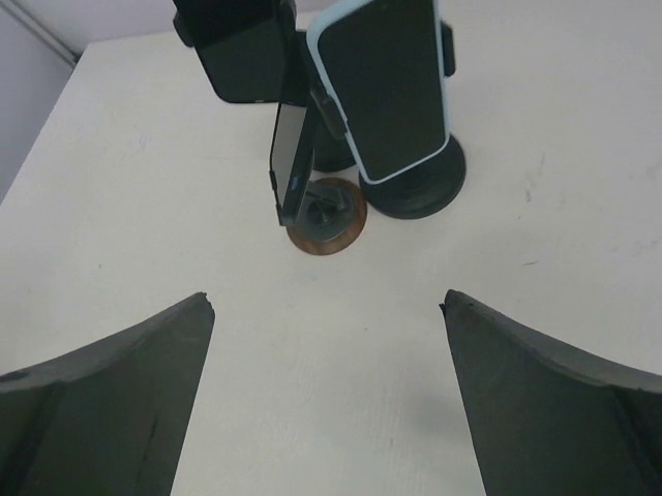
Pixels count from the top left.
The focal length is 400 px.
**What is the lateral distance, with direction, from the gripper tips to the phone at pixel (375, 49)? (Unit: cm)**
Right 3 centimetres

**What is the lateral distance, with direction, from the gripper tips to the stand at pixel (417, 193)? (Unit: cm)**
Right 9 centimetres

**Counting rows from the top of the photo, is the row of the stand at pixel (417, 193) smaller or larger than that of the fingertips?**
Smaller

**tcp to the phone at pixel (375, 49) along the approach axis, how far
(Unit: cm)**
15 centimetres

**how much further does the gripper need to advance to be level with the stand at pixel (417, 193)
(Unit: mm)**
219 millimetres

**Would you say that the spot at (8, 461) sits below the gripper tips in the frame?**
Yes

